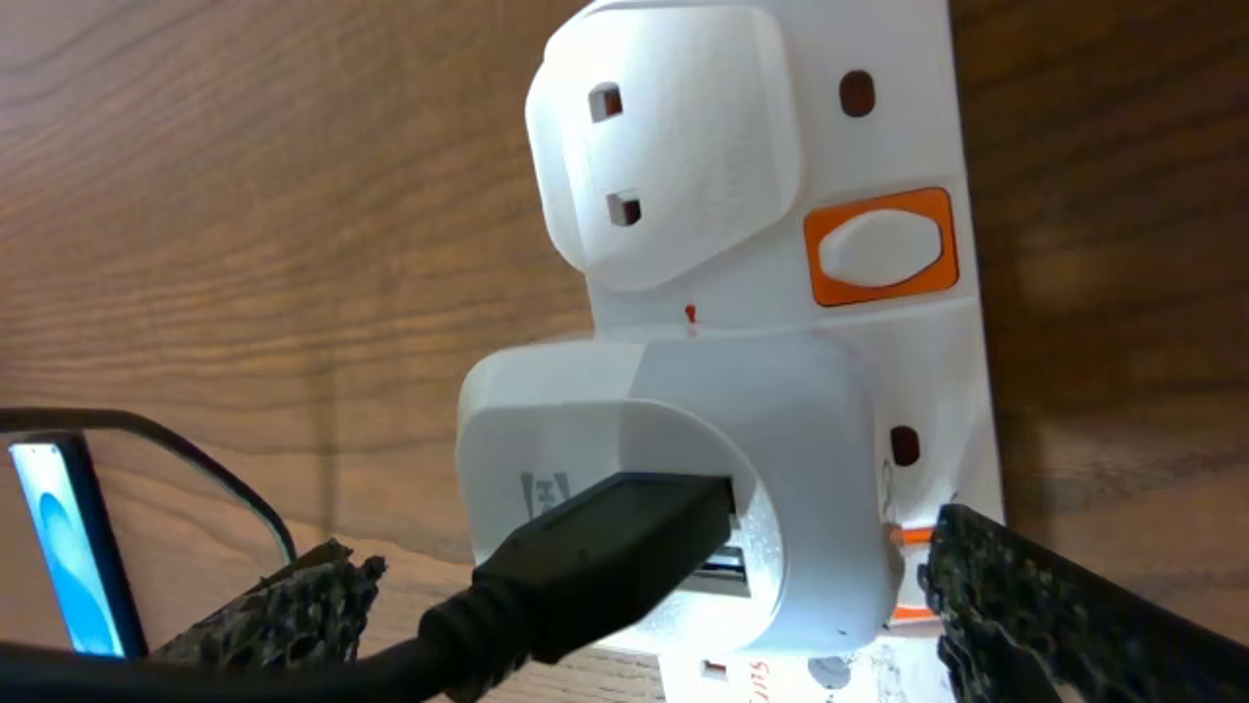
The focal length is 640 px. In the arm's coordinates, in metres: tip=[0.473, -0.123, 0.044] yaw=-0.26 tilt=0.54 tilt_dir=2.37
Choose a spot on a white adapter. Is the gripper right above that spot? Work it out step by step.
White adapter: pixel (744, 120)
Going straight down, the gripper lands at: (732, 467)
Gap right in the image: about 0.011 m
Gap up in the image: about 0.069 m
Image right, in the arm's axes = (cos(yaw), sin(yaw)) = (cos(-0.26), sin(-0.26)) = (0.966, -0.257)
Image up, in the arm's axes = (-sin(yaw), cos(yaw)) = (0.257, 0.966)
Move = gap right * image right + gap up * image up = 0.011 * (0.966, -0.257) + 0.069 * (0.257, 0.966) = (0.028, 0.064) m
New position = tip + move = (0.473, -0.123) + (0.028, 0.064) = (0.501, -0.059) m
Length of the move = sqrt(0.028^2 + 0.064^2) = 0.070 m
Lined up (within 0.02 m)? 0.070 >= 0.02, so no
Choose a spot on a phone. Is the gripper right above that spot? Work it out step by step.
Phone: pixel (49, 455)
Going straight down, the gripper lands at: (732, 467)
Gap right in the image: about -0.346 m
Gap up in the image: about -0.057 m
Image right, in the arm's axes = (cos(yaw), sin(yaw)) = (cos(-0.26), sin(-0.26)) = (0.966, -0.257)
Image up, in the arm's axes = (-sin(yaw), cos(yaw)) = (0.257, 0.966)
Move = gap right * image right + gap up * image up = -0.346 * (0.966, -0.257) + (-0.057) * (0.257, 0.966) = (-0.349, 0.034) m
New position = tip + move = (0.473, -0.123) + (-0.349, 0.034) = (0.124, -0.089) m
Length of the move = sqrt((-0.349)^2 + 0.034^2) = 0.351 m
Lined up (within 0.02 m)? 0.351 >= 0.02, so no
